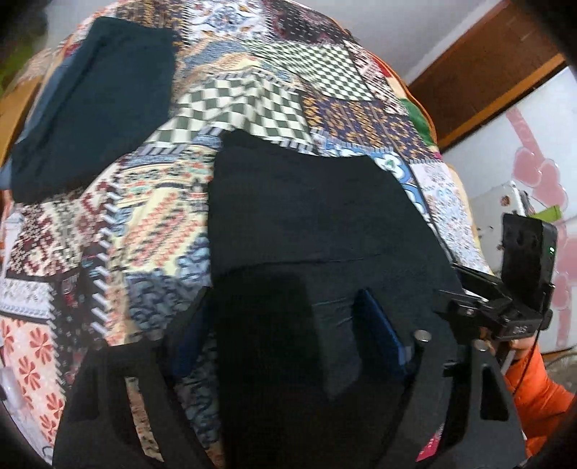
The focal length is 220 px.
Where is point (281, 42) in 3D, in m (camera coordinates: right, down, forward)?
(-0.017, -0.411, 0.346)

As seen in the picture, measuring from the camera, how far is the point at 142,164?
148 millimetres

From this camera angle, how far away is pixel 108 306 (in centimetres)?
9.8

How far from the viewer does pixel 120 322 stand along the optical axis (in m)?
0.09

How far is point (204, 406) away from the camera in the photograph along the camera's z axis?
84 millimetres

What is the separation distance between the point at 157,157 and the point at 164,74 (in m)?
0.21

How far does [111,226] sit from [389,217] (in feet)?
0.75

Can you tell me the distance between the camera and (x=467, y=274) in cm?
18.5

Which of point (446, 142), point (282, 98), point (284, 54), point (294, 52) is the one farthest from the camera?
point (446, 142)

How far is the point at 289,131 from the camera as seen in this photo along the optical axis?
21.7cm

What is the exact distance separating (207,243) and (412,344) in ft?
0.40

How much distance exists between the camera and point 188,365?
0.07 metres

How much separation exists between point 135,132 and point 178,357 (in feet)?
0.73

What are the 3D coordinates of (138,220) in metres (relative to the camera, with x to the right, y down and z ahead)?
(-0.102, -0.008, 0.125)

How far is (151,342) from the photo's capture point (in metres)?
0.07

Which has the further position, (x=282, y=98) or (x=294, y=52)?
(x=294, y=52)

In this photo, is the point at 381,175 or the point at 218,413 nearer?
the point at 218,413

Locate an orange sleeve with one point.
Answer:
[541,400]
